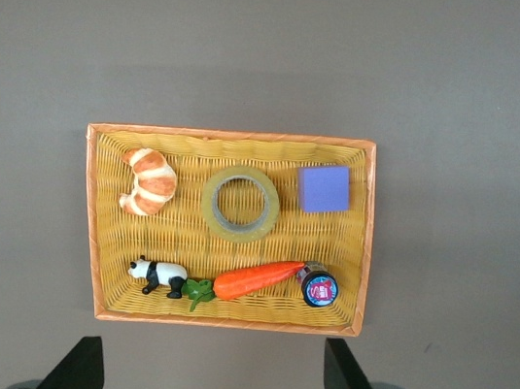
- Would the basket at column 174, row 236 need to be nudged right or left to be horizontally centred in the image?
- right
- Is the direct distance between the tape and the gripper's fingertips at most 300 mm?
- no
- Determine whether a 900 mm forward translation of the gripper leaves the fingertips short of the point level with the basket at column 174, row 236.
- no
